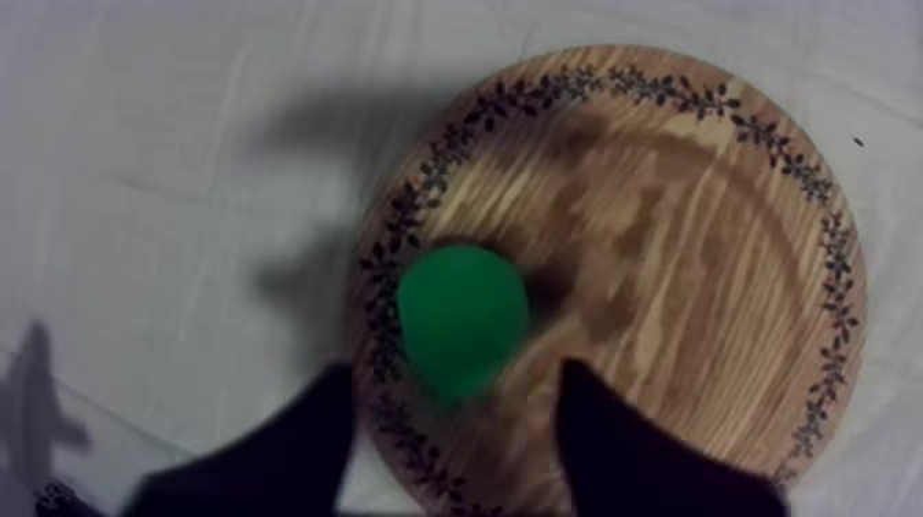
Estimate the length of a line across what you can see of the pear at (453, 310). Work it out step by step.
True size ~ 6.2 cm
Opposite edges: (410, 267), (506, 363)
Size in pixels = sqrt((506 - 410)**2 + (363 - 267)**2) = 136 px
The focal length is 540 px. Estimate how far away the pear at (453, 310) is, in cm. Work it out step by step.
Depth = focal length * true size / size in pixels = 540 * 6.2 / 136 = 24.6 cm
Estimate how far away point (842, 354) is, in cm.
26.5
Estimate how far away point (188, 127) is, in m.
0.292
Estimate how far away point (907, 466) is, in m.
0.276
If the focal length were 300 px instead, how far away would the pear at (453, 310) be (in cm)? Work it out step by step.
Depth = focal length * true size / size in pixels = 300 * 6.2 / 136 = 13.7 cm
